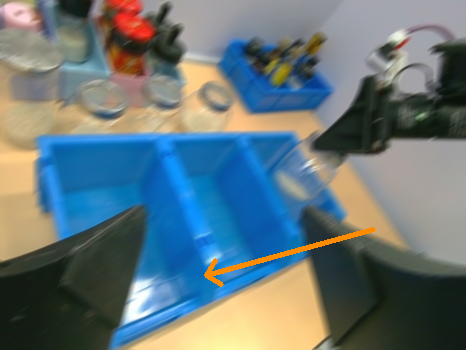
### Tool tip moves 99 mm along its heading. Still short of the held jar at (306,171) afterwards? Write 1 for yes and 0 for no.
1

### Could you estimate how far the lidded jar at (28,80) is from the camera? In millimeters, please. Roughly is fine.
324

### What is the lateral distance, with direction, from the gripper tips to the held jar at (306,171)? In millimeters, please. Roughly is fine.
116 to the right

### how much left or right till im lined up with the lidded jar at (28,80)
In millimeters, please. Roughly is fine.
232 to the left

